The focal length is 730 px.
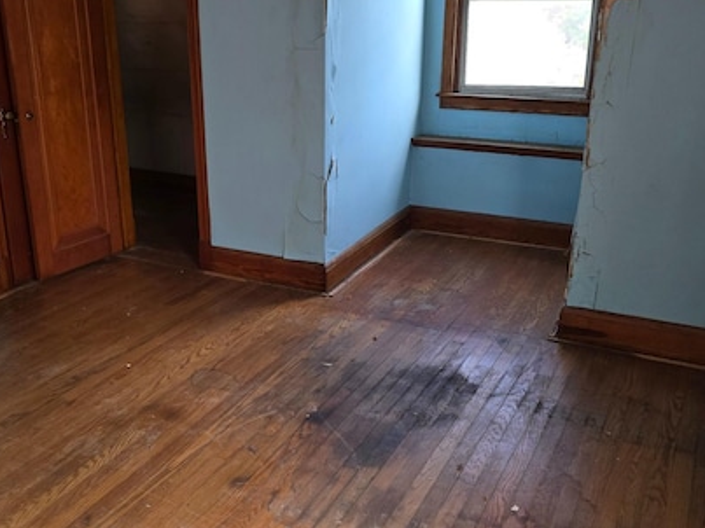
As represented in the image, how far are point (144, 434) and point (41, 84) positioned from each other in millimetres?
2129

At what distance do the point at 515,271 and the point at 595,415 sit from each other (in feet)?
5.18

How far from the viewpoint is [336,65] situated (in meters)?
3.67

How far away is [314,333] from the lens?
3.45 m

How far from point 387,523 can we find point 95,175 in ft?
9.38

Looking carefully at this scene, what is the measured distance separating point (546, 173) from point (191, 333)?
248cm

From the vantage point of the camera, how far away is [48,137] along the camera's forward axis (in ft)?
12.6

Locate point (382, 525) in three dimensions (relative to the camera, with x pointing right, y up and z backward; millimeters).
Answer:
(85, -776, -2200)

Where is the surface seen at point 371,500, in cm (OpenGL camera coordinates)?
(6, -74, -230)

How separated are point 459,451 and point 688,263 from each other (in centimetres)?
136

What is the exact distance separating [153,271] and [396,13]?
81.5 inches

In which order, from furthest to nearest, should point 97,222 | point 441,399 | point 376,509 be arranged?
point 97,222 > point 441,399 > point 376,509

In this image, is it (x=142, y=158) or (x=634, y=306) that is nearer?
(x=634, y=306)

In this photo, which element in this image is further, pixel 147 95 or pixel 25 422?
pixel 147 95

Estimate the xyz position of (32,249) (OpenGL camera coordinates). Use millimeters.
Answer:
(-1776, 82, -3933)

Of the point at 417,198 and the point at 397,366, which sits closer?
the point at 397,366

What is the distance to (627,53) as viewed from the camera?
9.91 feet

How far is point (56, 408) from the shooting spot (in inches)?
108

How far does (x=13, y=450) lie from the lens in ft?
8.13

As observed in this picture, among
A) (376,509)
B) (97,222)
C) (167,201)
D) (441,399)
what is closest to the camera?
(376,509)

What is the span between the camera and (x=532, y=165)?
4.66 metres

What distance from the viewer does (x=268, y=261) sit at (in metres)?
4.02

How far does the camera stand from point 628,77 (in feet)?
9.98
